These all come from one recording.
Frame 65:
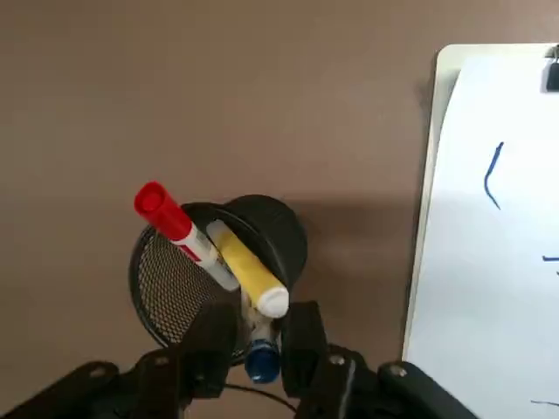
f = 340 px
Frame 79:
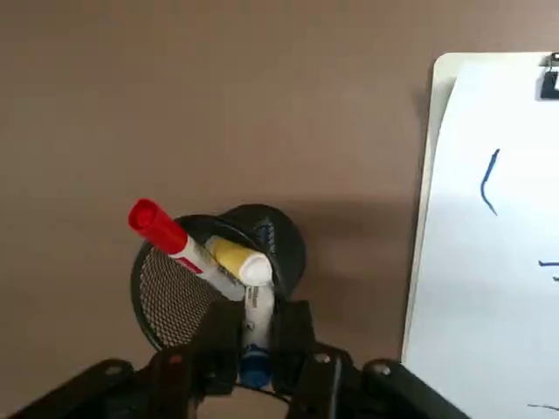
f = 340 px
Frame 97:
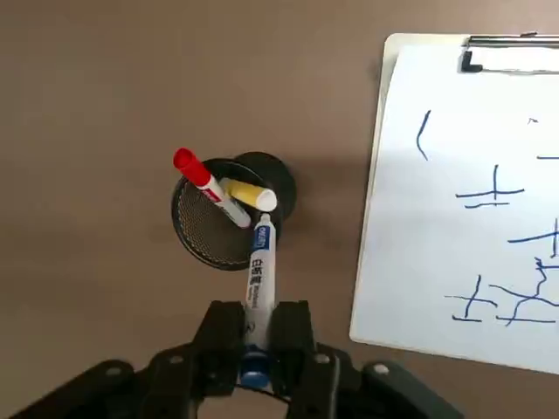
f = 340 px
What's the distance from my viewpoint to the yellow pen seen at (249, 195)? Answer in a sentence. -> The distance between the lens and the yellow pen seen at (249, 195) is 23.5 cm.
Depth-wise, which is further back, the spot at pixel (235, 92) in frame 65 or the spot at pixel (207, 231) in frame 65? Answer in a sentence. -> Between the spot at pixel (235, 92) in frame 65 and the spot at pixel (207, 231) in frame 65, the one lying at greater depth is the spot at pixel (235, 92) in frame 65.
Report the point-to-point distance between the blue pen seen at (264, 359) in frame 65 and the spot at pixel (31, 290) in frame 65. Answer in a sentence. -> The real-world distance between the blue pen seen at (264, 359) in frame 65 and the spot at pixel (31, 290) in frame 65 is approximately 30.6 cm.
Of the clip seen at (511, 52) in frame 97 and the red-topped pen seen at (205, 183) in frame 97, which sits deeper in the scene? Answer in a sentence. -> Checking the clip seen at (511, 52) in frame 97 against the red-topped pen seen at (205, 183) in frame 97, the farther from the camera turns out to be the clip.
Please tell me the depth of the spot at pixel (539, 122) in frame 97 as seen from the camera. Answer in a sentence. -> Seen from the camera, the spot at pixel (539, 122) in frame 97 lies at a depth of 28.2 cm.
